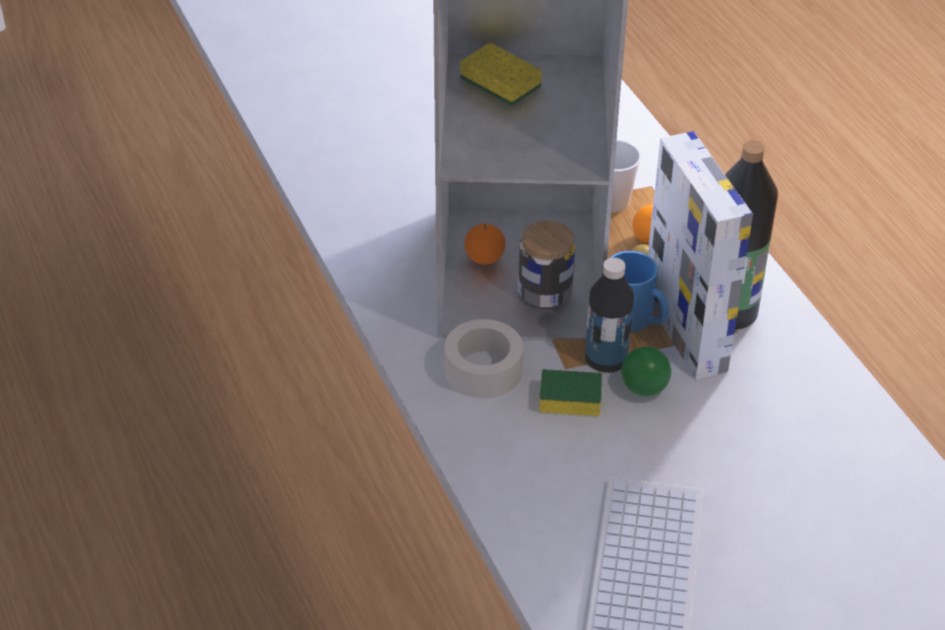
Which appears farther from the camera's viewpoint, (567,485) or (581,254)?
(581,254)

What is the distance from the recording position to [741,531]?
7.516 ft

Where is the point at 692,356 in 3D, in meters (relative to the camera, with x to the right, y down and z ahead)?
(0.317, 0.060, 2.482)

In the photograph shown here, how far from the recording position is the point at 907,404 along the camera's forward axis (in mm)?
3290

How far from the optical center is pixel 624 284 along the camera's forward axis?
2411mm

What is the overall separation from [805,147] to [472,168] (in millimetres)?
1690

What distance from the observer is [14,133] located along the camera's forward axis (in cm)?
387.9

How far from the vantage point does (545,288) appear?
8.389 ft

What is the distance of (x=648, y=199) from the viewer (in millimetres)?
2785

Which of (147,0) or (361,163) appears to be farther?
(147,0)

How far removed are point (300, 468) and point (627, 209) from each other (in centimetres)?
82.5

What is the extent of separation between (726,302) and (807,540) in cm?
35.0

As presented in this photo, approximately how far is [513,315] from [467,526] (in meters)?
0.393

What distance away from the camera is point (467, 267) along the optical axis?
265.5 centimetres

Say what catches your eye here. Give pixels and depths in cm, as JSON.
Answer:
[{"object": "box", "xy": [698, 252], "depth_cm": 237.1}, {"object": "bottle", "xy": [609, 319], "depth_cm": 242.7}]

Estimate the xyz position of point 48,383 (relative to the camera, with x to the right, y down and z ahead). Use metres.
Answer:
(-0.817, 0.132, 3.316)

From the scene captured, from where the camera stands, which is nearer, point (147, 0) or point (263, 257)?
point (263, 257)

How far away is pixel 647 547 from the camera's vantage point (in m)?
2.252
